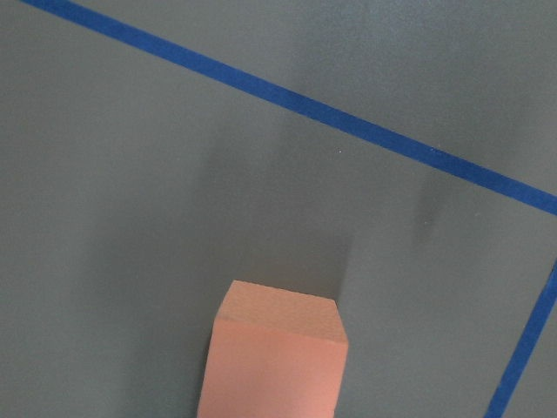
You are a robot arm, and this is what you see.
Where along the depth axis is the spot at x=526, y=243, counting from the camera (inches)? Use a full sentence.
The spot at x=526, y=243 lies at roughly 9.0 inches from the camera.

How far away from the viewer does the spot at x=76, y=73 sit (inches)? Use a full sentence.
The photo places the spot at x=76, y=73 at a depth of 9.0 inches.

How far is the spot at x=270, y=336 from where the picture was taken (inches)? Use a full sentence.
Measured from the camera, the spot at x=270, y=336 is 6.9 inches away.

